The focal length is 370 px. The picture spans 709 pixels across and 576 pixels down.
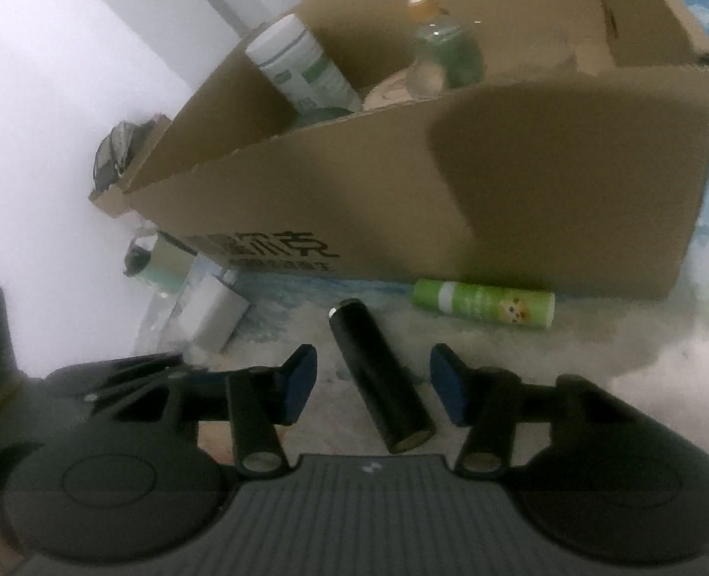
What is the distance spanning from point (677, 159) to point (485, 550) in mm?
89

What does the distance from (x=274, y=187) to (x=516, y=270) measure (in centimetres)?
10.1

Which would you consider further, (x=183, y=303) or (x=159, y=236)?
(x=159, y=236)

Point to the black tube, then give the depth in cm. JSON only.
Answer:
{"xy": [379, 374], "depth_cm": 15.1}

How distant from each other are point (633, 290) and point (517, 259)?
0.052m

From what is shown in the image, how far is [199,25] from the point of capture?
852 millimetres

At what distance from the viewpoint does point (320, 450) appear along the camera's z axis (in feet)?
0.589

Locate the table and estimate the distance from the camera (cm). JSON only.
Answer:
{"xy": [640, 389], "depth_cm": 10.9}

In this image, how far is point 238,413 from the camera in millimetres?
76

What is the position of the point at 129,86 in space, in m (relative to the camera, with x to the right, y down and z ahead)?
(-0.744, -0.635, 0.915)

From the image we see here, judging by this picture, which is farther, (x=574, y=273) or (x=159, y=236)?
(x=159, y=236)

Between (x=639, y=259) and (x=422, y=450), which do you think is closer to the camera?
(x=639, y=259)

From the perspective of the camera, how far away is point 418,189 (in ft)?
0.362

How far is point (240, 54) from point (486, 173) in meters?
0.296

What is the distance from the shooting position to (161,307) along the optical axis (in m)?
1.349

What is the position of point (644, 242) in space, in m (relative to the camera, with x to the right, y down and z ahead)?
(0.090, -0.013, 0.089)

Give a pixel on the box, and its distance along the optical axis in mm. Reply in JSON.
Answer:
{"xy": [516, 199], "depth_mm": 98}

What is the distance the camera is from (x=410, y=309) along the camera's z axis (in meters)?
0.189

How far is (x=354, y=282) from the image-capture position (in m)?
0.218

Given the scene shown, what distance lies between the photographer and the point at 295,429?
0.638 ft
